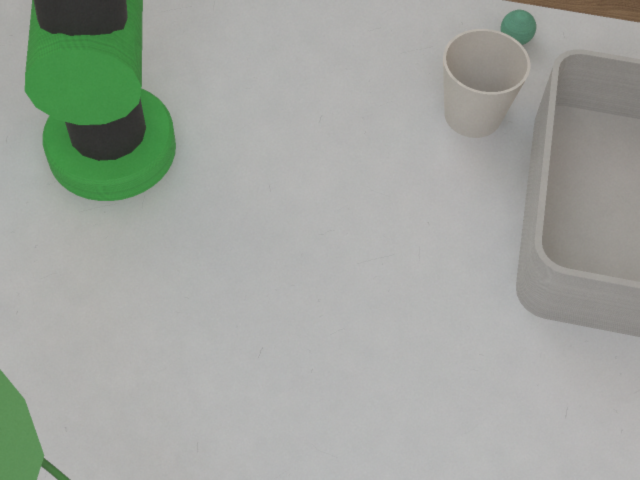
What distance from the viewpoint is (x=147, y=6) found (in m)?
1.134

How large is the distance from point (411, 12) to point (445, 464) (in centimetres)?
54.5

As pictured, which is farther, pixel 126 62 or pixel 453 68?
pixel 453 68

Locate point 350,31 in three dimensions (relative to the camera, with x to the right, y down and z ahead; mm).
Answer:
(35, -240, 1122)

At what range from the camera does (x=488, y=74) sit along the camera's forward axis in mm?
1050

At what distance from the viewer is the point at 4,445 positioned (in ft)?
1.492

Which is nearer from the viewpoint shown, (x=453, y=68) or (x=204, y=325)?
(x=204, y=325)

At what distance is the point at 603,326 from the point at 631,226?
0.125 meters

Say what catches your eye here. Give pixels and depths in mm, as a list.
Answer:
- ball (519,26): 1086 mm

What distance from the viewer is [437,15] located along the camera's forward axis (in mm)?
1140

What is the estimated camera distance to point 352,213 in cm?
99.0

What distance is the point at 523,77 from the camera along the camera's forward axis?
0.987 metres

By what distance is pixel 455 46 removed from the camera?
39.79 inches

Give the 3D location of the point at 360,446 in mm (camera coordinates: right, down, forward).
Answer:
(36, 182, 860)

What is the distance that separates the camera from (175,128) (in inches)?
40.96

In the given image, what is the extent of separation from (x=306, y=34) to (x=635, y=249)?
1.429ft

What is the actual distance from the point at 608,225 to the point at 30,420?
687 mm

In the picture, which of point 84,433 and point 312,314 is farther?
point 312,314
